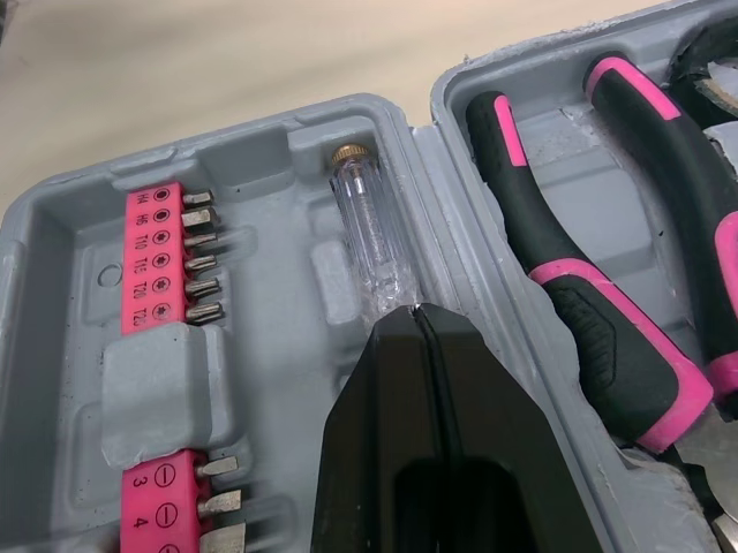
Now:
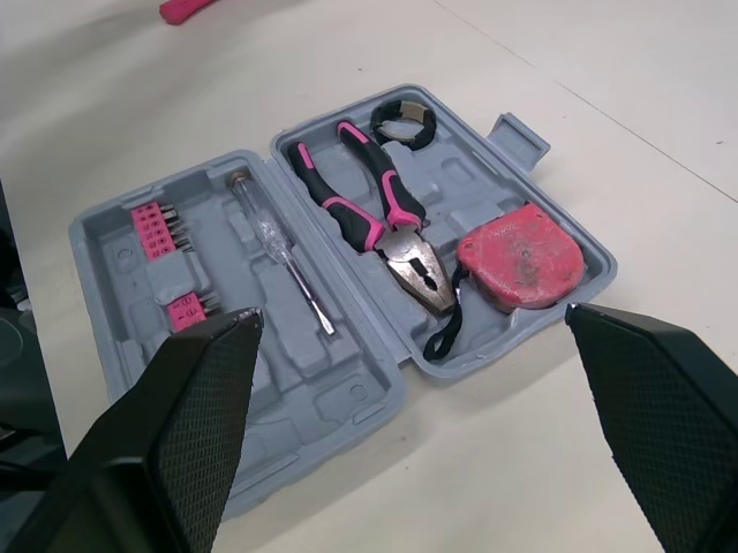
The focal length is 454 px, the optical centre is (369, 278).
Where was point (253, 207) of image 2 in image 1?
[368, 239]
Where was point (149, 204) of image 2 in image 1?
[163, 187]
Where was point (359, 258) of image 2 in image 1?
[627, 477]
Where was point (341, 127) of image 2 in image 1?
[607, 68]
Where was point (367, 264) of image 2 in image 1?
[651, 510]
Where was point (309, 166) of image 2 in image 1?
[516, 159]
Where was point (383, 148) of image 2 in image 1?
[712, 138]
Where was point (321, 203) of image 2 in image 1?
[532, 267]
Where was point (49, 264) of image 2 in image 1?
out of view
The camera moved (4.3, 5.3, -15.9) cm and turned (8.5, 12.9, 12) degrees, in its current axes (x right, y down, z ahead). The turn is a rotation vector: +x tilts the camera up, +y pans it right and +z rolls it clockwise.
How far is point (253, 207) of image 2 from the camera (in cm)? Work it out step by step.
Match in image 1: (368, 239)
Lens distortion: small
Without the rotation = (368, 239) rotated by (-8.5, -12.9, -12) degrees = (263, 318)
Disparity in y = 318 - 207 = 111 px
Pixels from centre = 318 - 278 = 40 px
Depth = (focal length * move down - pixels from centre * move ahead) / disparity = (454 * 5.3 - 40 * (-15.9)) / 111 = (2406.2 - (-636)) / 111 = 3042.2 / 111 = 27.4 cm
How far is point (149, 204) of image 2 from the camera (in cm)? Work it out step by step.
Match in image 1: (163, 187)
Lens distortion: small
Without the rotation = (163, 187) rotated by (-8.5, -12.9, -12) degrees = (17, 309)
Disparity in x = 17 - 149 = -132 px
Pixels from centre = 17 - 369 = -352 px
Depth = (focal length * move right - pixels from centre * move ahead) / disparity = (454 * 4.3 - (-352) * (-15.9)) / (-132) = (1952.2 - 5596.8) / (-132) = -3644.6 / (-132) = 27.6 cm
